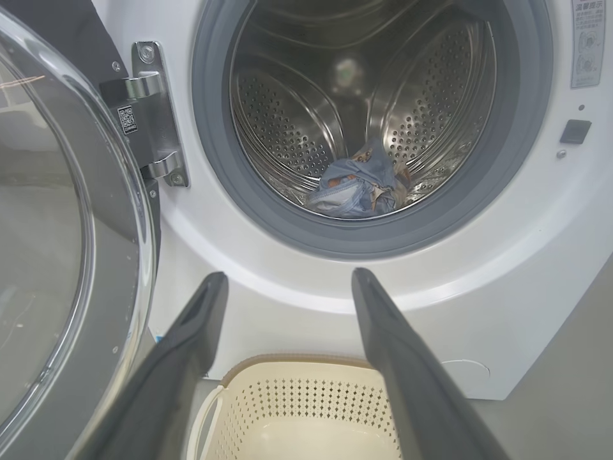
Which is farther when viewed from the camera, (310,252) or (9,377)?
(310,252)

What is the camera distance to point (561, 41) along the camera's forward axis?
9.39 inches

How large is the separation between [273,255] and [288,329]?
0.118 metres

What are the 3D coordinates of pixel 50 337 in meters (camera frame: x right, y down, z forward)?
(-0.183, 0.077, 0.215)

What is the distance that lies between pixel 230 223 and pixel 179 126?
0.400 feet

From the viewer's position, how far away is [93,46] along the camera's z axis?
0.205 meters

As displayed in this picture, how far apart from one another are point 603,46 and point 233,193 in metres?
0.350

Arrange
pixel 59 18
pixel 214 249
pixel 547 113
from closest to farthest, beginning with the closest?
pixel 59 18, pixel 547 113, pixel 214 249

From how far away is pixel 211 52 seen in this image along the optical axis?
0.264 meters

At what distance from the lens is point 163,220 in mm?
356

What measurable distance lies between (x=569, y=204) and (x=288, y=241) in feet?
0.967

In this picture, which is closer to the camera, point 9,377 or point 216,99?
point 9,377

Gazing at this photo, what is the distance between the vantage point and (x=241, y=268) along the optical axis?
405mm

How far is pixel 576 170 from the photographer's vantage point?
0.967ft

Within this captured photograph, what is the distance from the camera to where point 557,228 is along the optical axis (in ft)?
1.046

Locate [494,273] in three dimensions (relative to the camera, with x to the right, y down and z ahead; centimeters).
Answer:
(21.4, 4.9, 35.9)

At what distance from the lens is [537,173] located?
0.303m

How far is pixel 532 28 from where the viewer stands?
0.763 ft

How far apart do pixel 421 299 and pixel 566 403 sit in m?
0.343

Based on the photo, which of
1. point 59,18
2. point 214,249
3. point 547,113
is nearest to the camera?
point 59,18

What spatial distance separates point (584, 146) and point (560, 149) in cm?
2.0

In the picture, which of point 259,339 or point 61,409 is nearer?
point 61,409

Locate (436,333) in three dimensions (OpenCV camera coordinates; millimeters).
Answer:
(171, 137, 417)
